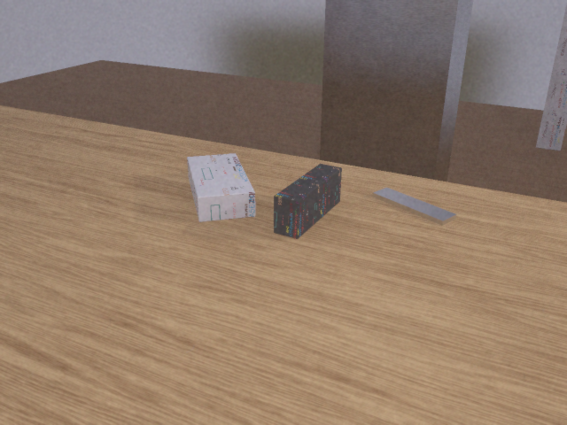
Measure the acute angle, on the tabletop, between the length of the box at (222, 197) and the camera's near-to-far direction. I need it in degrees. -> 14°.
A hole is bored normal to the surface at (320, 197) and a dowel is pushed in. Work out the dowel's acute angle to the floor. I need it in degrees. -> 0°.
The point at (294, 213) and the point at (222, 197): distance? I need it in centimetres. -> 9.0 cm.
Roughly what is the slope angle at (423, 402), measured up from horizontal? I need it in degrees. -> 0°.
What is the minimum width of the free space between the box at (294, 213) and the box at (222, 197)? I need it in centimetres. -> 3.8 cm.
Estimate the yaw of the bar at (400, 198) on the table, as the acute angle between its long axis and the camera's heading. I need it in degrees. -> 41°.
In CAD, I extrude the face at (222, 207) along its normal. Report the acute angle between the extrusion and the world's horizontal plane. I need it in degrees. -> 0°.
